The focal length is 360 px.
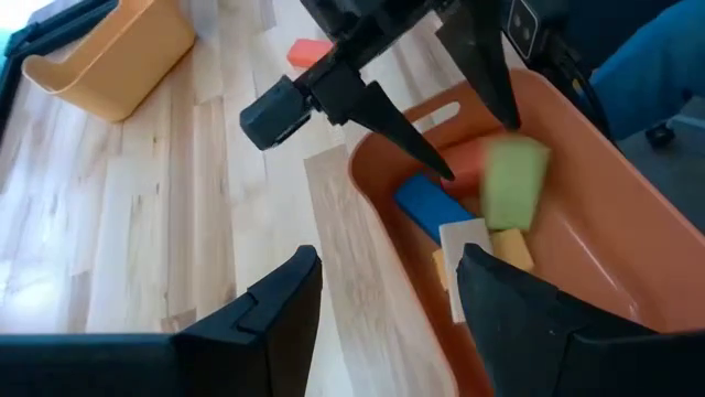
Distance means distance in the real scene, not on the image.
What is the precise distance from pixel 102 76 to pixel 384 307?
0.43 m

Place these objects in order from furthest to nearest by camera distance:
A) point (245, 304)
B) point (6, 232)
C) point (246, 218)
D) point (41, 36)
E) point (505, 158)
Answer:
point (41, 36) > point (6, 232) > point (246, 218) > point (505, 158) > point (245, 304)

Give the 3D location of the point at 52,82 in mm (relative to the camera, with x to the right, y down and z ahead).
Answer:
(-415, -164, 482)

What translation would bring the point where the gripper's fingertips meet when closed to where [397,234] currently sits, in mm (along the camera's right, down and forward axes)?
(23, 6, 175)

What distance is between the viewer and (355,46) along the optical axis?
0.597 feet

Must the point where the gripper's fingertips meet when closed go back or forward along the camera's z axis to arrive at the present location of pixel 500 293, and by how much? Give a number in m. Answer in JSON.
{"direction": "back", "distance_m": 0.031}

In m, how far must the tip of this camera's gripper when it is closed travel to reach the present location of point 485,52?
0.13

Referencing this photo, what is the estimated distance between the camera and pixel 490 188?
0.25 m

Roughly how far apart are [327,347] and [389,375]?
53 millimetres

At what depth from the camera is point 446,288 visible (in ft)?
0.82

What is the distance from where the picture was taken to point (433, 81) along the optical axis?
358mm

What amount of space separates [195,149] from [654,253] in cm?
43.1

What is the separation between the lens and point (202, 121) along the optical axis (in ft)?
1.44

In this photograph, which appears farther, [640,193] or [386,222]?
[386,222]

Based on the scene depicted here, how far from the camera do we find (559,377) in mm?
61

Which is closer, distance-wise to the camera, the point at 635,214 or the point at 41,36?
the point at 635,214

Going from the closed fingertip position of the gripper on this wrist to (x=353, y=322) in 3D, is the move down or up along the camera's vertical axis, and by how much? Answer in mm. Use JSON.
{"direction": "down", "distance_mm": 76}

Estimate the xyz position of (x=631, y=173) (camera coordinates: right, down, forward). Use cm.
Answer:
(14.8, -1.5, 18.9)

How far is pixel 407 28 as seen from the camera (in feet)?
0.61

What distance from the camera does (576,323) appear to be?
0.199 feet

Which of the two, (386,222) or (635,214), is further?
(386,222)

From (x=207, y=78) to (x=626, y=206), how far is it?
1.551 feet

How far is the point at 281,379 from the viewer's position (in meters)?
0.07

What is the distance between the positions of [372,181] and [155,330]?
0.25m

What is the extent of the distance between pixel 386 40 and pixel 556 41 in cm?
18.5

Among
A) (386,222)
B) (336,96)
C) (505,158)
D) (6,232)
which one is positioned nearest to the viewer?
(336,96)

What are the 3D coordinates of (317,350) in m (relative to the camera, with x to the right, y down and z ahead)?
(-0.030, 0.117, 0.282)
